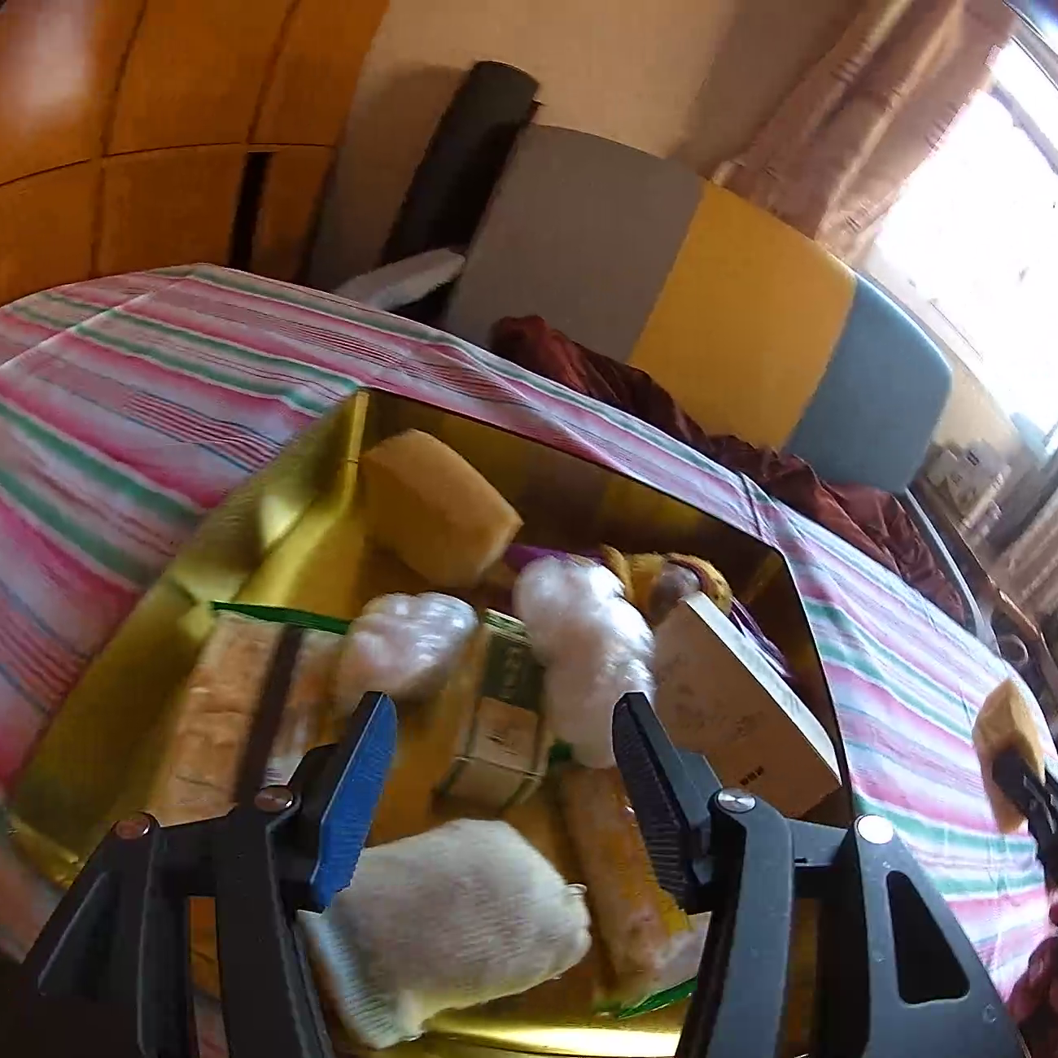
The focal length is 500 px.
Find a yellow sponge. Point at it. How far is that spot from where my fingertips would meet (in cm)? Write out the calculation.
Where the fingertips would meet: at (503, 698), depth ≈ 13.1 cm
Yellow sponge: at (438, 501), depth ≈ 21.3 cm
Ahead = object depth − fingertip depth = 21.3 − 13.1 = 8.2 cm
Right of the fingertips ≈ -2.8 cm
Down from the fingertips ≈ -6.3 cm
Total distance = √(ahead² + right² + down²) = √(8.2² + (-2.8)² + (-6.3)²) = 10.7 cm
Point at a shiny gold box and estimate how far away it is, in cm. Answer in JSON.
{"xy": [319, 496], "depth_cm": 25.4}
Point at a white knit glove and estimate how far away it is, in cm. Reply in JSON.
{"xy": [457, 912], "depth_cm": 10.1}
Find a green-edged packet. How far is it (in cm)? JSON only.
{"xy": [626, 862], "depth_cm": 14.4}
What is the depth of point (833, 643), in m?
0.32
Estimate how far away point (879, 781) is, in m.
0.24
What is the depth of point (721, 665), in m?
0.17
